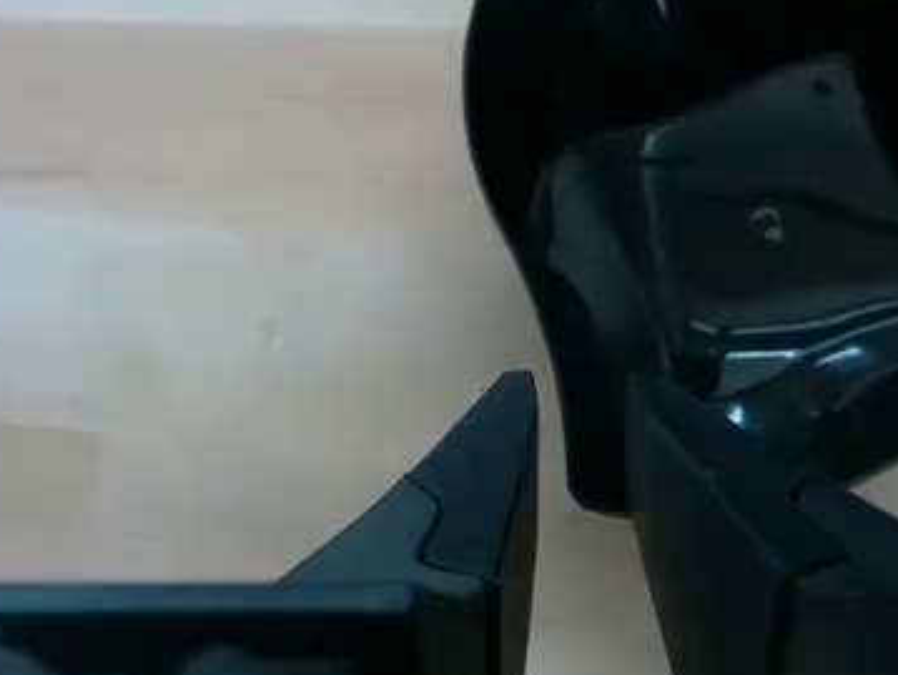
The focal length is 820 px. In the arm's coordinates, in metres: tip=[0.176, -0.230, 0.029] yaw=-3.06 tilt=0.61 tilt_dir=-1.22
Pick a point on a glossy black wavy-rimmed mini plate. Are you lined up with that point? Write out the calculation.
Glossy black wavy-rimmed mini plate: pixel (836, 294)
Spot straight below the gripper: (608, 419)
Gap right in the picture: about 0.036 m
Gap up in the picture: about 0.021 m
Picture right, in the arm's axes = (cos(yaw), sin(yaw)) = (cos(-3.06), sin(-3.06)) = (-0.997, -0.082)
Picture up, in the arm's axes = (-sin(yaw), cos(yaw)) = (0.082, -0.997)
Move = gap right * picture right + gap up * picture up = 0.036 * (-0.997, -0.082) + 0.021 * (0.082, -0.997) = (-0.034, -0.024) m
Goal = tip + move = (0.176, -0.230) + (-0.034, -0.024) = (0.142, -0.254) m
Length of the move = sqrt((-0.034)^2 + (-0.024)^2) = 0.042 m
Lined up (within 0.02 m)? 0.042 >= 0.02, so no
